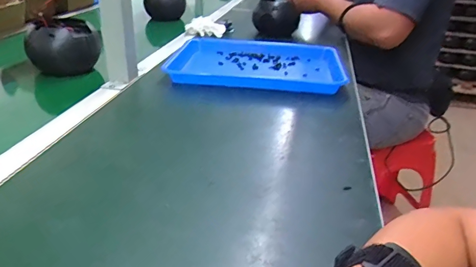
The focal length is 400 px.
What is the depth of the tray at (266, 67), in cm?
80.5
